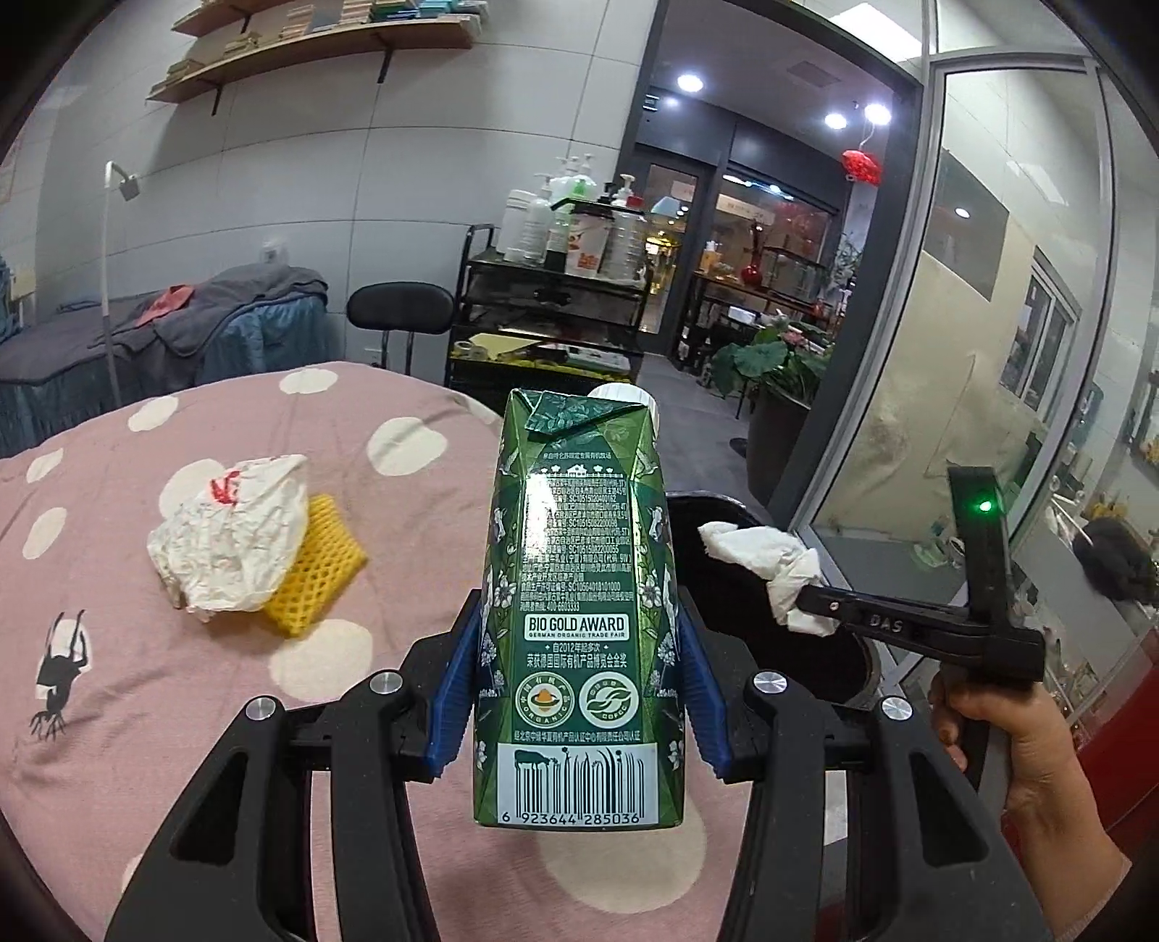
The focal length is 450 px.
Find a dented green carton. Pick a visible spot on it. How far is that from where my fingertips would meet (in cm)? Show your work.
Where the fingertips would meet: pixel (580, 601), depth ≈ 13.1 cm
Dented green carton: pixel (580, 602), depth ≈ 10.0 cm
Ahead = object depth - fingertip depth = 10.0 - 13.1 = -3.1 cm
Right of the fingertips ≈ 0.0 cm
Down from the fingertips ≈ -0.8 cm
Straight-line distance = sqrt(ahead^2 + right^2 + down^2) = sqrt((-3.1)^2 + 0.0^2 + (-0.8)^2) = 3.2 cm
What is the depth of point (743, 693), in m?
0.074
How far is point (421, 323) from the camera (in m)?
1.008
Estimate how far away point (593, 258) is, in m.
0.729
